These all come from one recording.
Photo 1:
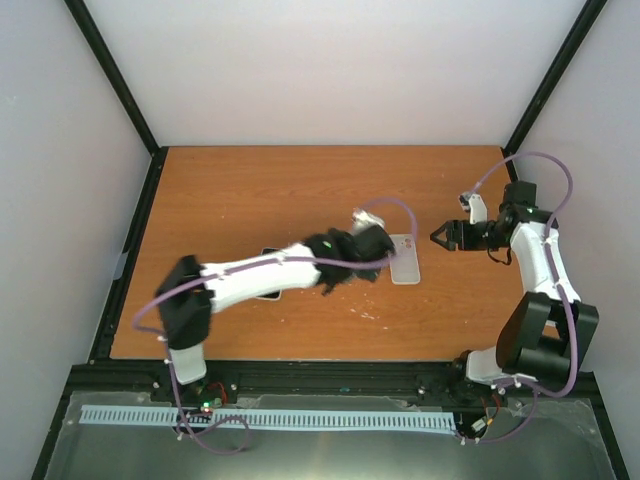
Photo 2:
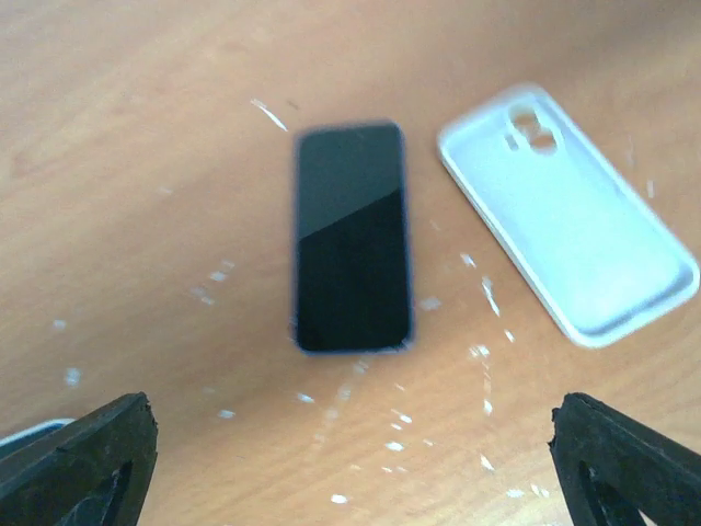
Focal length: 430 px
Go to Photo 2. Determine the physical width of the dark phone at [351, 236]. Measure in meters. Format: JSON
{"result_m": 0.072}
